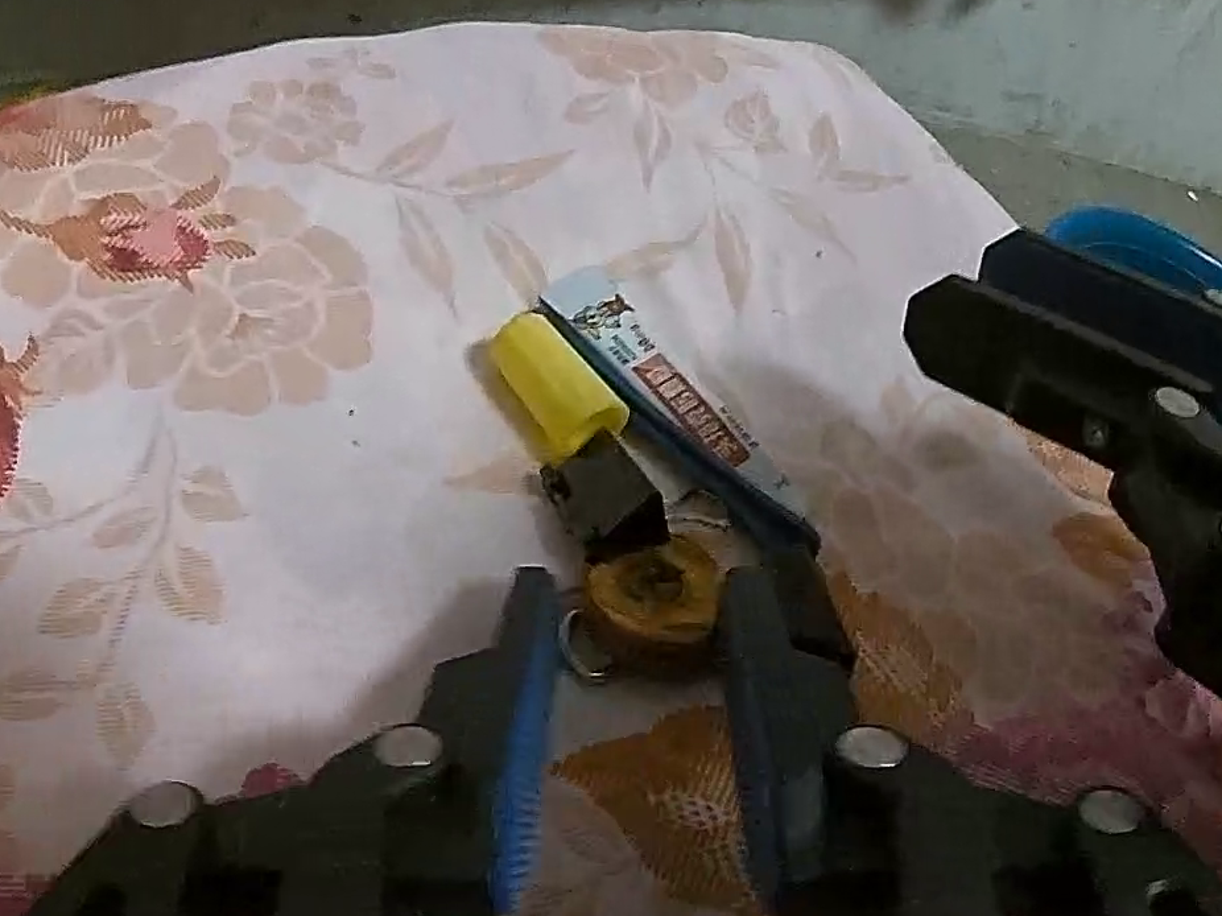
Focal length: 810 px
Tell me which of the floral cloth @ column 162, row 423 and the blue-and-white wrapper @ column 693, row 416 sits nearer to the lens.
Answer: floral cloth
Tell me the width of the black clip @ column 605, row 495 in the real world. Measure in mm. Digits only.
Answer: 17
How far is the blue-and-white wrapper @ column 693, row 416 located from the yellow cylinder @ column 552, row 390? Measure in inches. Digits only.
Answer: 1.2
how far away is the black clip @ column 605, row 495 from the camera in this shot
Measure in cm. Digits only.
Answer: 13.7
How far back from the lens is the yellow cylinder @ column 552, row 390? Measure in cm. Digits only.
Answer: 15.6
